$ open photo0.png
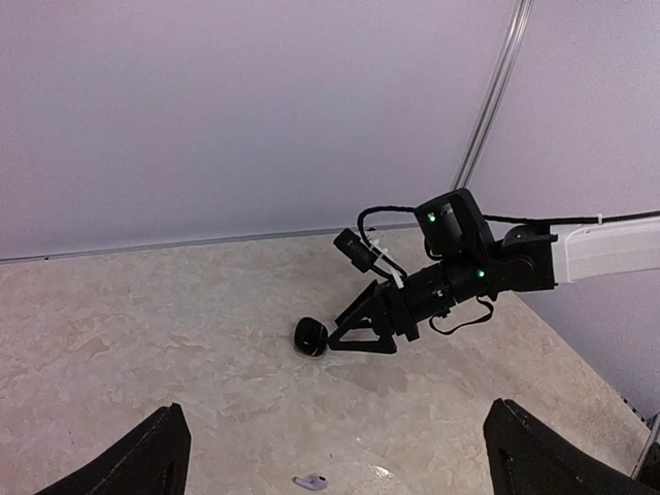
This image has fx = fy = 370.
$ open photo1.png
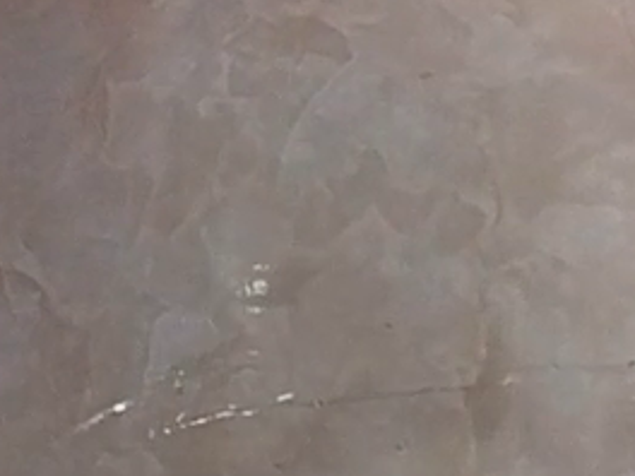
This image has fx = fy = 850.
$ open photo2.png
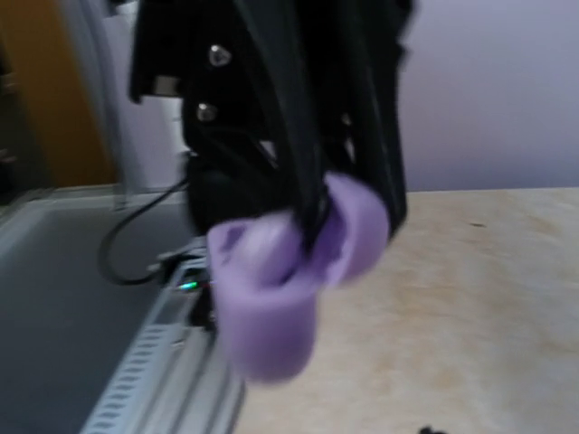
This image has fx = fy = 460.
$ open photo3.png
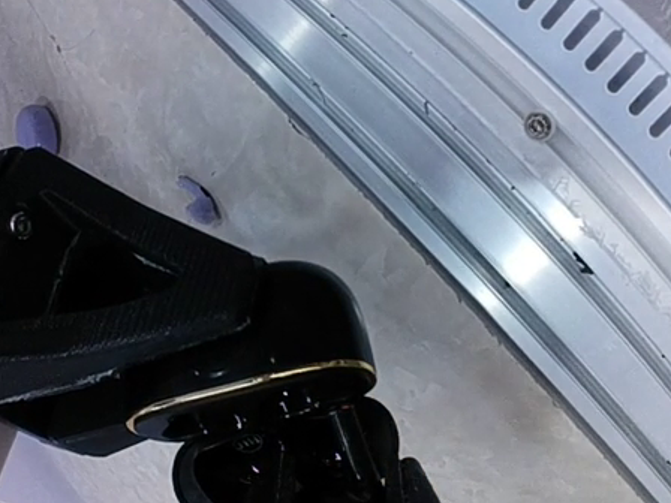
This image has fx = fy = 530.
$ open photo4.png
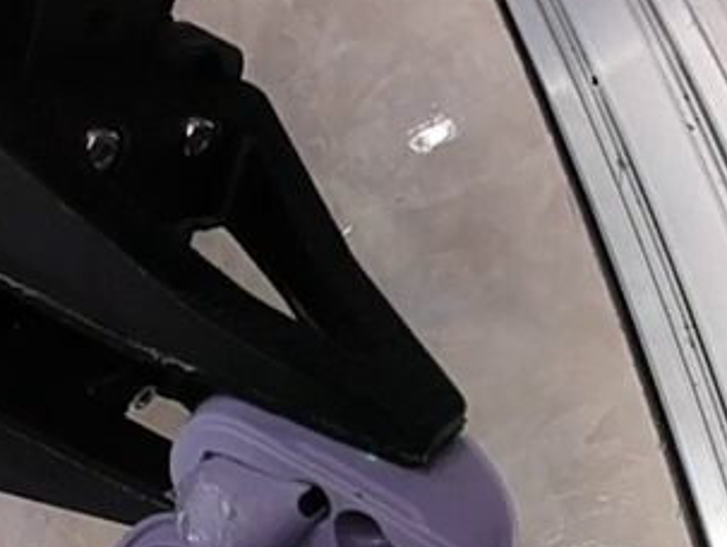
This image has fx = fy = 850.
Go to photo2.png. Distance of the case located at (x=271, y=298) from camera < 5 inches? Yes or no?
yes
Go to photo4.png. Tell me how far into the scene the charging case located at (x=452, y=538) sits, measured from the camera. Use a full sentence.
From where the picture was taken, the charging case located at (x=452, y=538) is about 4.0 inches away.
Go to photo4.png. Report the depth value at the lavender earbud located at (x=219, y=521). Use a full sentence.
The lavender earbud located at (x=219, y=521) lies at roughly 4.1 inches from the camera.
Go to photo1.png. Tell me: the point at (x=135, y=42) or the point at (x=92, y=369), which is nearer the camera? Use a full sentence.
Depth-wise, of the point at (x=135, y=42) and the point at (x=92, y=369), the nearer is the point at (x=92, y=369).
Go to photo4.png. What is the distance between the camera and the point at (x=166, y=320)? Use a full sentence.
The point at (x=166, y=320) lies at roughly 4.3 inches from the camera.
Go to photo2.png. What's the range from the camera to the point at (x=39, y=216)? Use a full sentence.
Relative to the camera, the point at (x=39, y=216) sits at a depth of 29.7 inches.
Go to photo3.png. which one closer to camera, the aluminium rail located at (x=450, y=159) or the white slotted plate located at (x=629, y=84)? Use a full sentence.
For the aluminium rail located at (x=450, y=159) versus the white slotted plate located at (x=629, y=84), closer to the camera is the white slotted plate.
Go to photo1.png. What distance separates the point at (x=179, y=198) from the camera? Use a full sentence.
Looking through the camera, the point at (x=179, y=198) is about 7.3 inches away.
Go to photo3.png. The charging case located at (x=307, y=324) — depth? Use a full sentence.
The charging case located at (x=307, y=324) appears at a camera distance of 4.0 inches.
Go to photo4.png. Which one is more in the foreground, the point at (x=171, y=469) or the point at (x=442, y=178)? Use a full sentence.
In the comparison between the point at (x=171, y=469) and the point at (x=442, y=178), the closer to the camera is the point at (x=171, y=469).
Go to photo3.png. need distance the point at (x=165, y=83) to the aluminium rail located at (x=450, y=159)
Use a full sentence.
Between the point at (x=165, y=83) and the aluminium rail located at (x=450, y=159), the distance is 6.6 inches.
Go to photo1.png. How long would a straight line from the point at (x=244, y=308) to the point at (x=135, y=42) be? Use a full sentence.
The straight-line distance between the point at (x=244, y=308) and the point at (x=135, y=42) is 3.4 inches.
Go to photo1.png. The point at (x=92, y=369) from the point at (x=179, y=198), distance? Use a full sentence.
The Euclidean distance from the point at (x=92, y=369) to the point at (x=179, y=198) measures 1.6 inches.
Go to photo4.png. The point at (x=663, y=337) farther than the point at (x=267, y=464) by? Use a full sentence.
The range offset of the point at (x=663, y=337) beyond the point at (x=267, y=464) is 5.7 inches.
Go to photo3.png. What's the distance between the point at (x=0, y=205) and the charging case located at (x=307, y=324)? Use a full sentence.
The point at (x=0, y=205) and the charging case located at (x=307, y=324) sit about 3.3 inches from each other.
